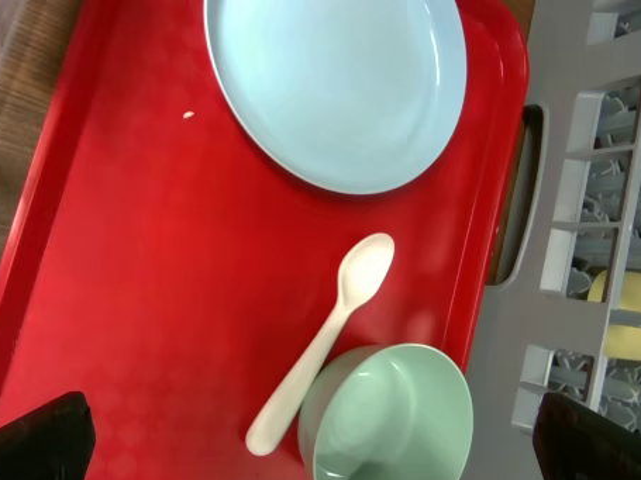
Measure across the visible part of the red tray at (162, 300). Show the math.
Real size ~ 29.6 cm
Opposite edges: (23, 194), (480, 293)
Apparent size = sqrt((480 - 23)**2 + (293 - 194)**2) = 468 px
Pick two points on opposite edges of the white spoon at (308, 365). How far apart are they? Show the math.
Real size ~ 15.6 cm
Opposite edges: (260, 454), (382, 234)
Apparent size = sqrt((382 - 260)**2 + (454 - 234)**2) = 252 px
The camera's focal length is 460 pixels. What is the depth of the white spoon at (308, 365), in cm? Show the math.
Depth = focal length * real size / apparent size = 460 * 15.6 / 252 = 28.5 cm
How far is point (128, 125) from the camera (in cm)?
23.9
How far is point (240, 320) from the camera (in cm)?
27.1
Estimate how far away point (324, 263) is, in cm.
29.6
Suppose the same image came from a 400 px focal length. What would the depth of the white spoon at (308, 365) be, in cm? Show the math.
Depth = focal length * real size / apparent size = 400 * 15.6 / 252 = 24.8 cm
